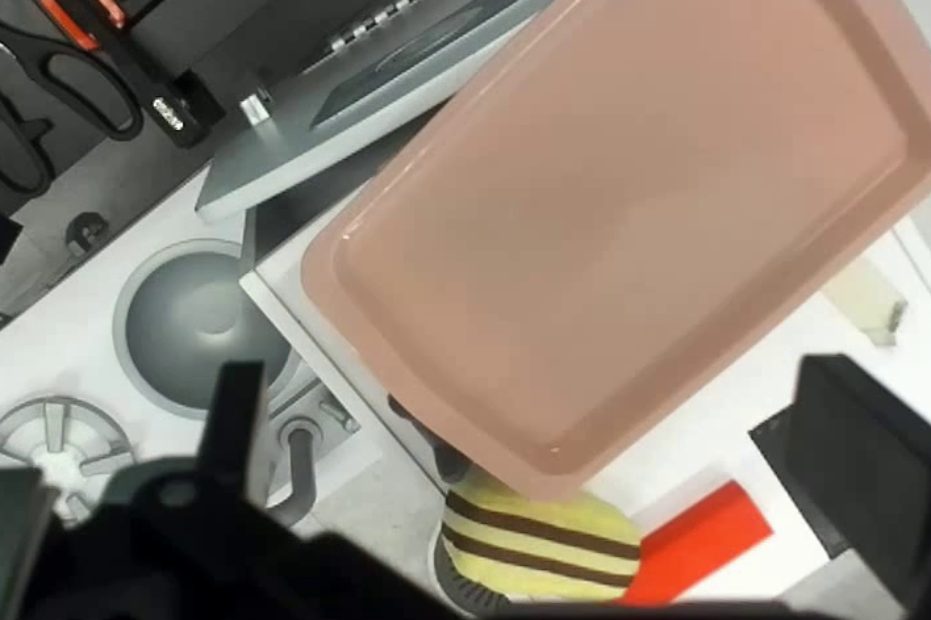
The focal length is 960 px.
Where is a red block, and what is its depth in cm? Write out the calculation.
Location: (704, 540)
Edge pixels: (666, 523), (704, 580)
Apparent size = sqrt((704 - 666)^2 + (580 - 523)^2) = 69 px
Real size ≈ 3.4 cm
Distance from the camera = focal length * real size / apparent size = 960 * 3.4 / 69 = 47.3 cm
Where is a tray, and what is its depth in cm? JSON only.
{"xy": [638, 175], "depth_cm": 35.8}
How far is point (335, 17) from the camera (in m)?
1.204
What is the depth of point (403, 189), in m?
0.353
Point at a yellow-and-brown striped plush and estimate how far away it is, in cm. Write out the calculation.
Location: (539, 544)
Edge pixels: (443, 521), (638, 564)
Apparent size = sqrt((638 - 443)^2 + (564 - 521)^2) = 200 px
Real size ≈ 8.8 cm
Distance from the camera = focal length * real size / apparent size = 960 * 8.8 / 200 = 42.2 cm
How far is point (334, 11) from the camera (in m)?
1.191
